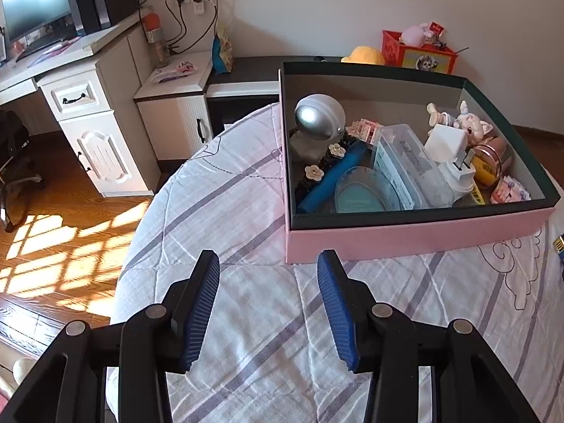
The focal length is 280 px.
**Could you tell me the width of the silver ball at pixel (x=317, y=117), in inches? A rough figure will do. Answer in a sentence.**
For the silver ball at pixel (x=317, y=117), the width is 2 inches.

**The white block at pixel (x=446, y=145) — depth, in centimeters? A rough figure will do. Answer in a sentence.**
The white block at pixel (x=446, y=145) sits 24 centimeters from the camera.

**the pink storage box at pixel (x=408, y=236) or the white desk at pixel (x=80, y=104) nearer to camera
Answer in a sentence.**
Comparing how far the pink storage box at pixel (x=408, y=236) and the white desk at pixel (x=80, y=104) are from the camera, the nearer is the pink storage box.

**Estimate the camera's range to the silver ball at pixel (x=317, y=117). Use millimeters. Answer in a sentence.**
The silver ball at pixel (x=317, y=117) sits 232 millimeters from the camera.

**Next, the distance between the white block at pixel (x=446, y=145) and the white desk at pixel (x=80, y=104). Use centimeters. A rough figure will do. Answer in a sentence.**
The white block at pixel (x=446, y=145) and the white desk at pixel (x=80, y=104) are 107 centimeters apart.

